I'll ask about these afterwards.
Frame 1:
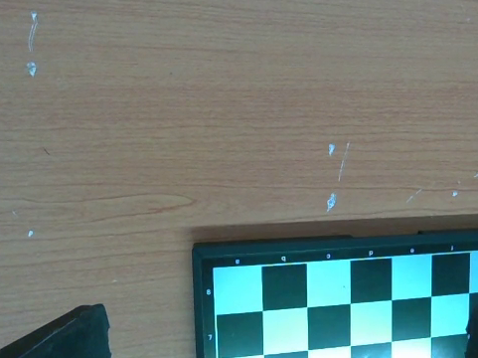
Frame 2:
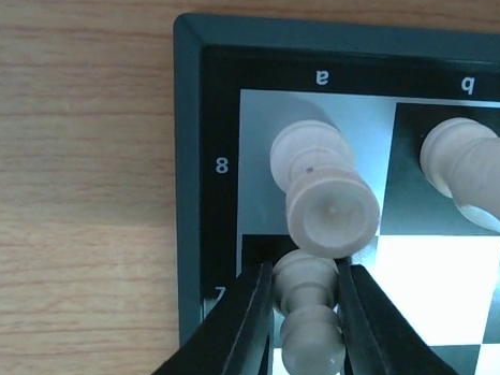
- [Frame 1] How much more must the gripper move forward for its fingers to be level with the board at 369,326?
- Around 14.2 centimeters
